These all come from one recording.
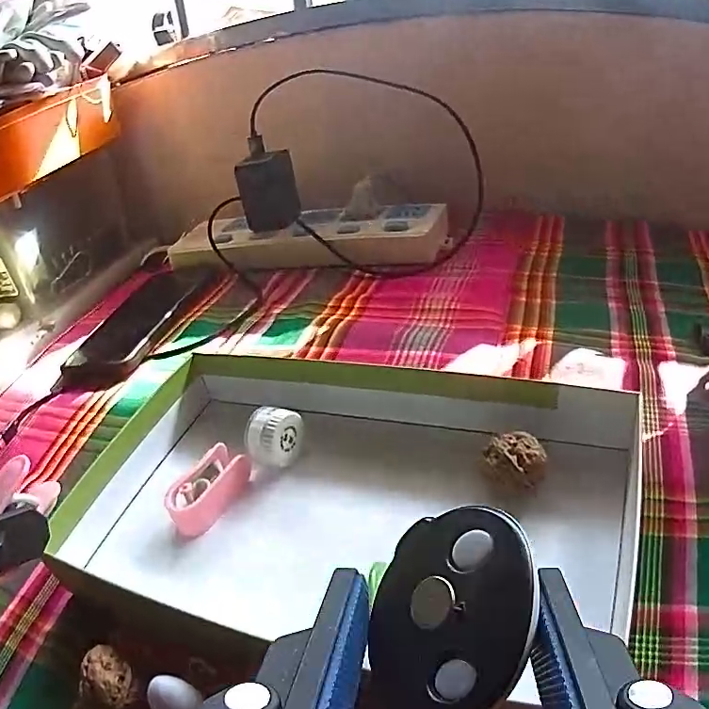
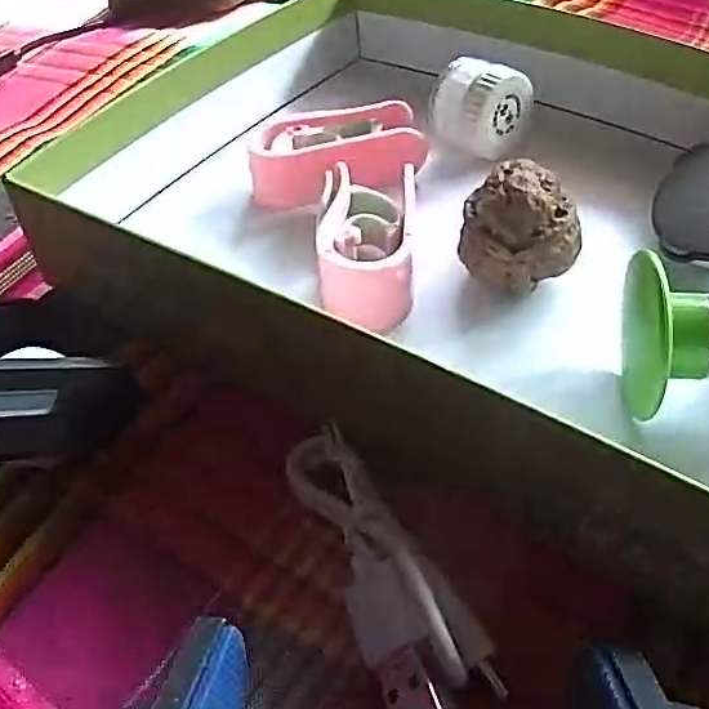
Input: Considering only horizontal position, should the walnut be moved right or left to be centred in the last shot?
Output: left
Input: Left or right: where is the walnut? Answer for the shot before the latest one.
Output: right
